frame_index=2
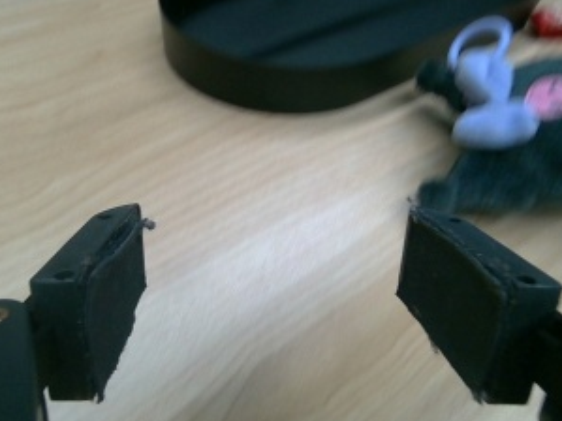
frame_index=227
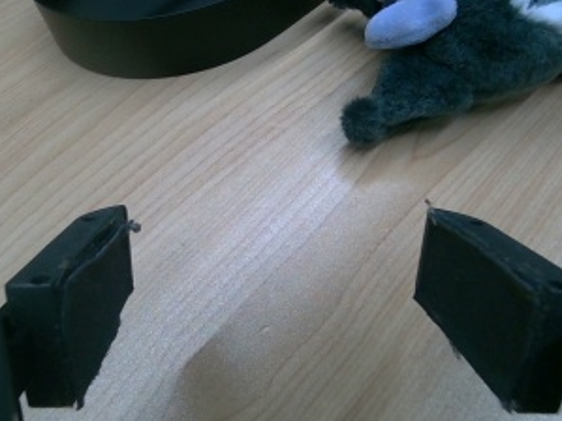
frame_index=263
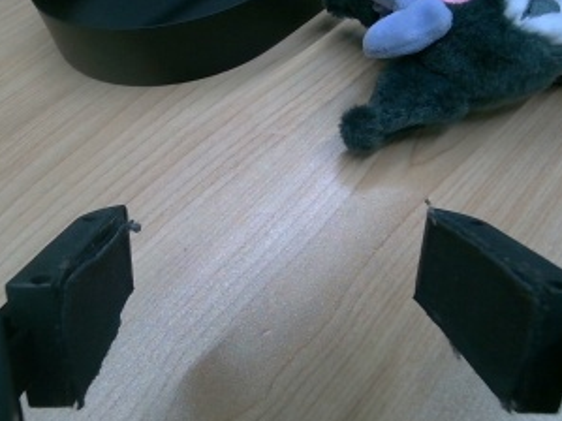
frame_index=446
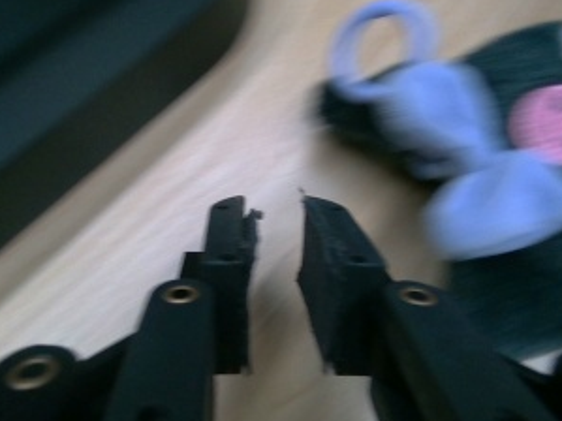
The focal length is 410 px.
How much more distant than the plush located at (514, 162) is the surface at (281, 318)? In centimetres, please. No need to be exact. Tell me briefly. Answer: Around 2 cm deeper.
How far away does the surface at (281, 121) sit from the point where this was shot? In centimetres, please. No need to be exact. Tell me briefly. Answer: I'd say 15 cm.
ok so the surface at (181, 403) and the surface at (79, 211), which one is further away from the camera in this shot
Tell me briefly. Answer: That's the surface at (79, 211).
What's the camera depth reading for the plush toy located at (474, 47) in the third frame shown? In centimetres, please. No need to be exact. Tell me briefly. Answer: 14 cm or so.
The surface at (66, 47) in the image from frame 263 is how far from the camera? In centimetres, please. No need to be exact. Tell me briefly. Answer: Its depth is about 19 cm.
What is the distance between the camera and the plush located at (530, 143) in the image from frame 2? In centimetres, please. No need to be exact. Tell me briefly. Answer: Looks like 17 cm.
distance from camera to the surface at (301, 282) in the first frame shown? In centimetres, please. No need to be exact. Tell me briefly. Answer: The surface at (301, 282) in the first frame shown sits about 16 cm away.
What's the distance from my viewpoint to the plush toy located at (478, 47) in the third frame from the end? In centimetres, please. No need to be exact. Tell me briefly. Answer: 14 cm or so.
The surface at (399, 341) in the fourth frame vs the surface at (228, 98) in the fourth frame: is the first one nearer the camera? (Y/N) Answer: Y
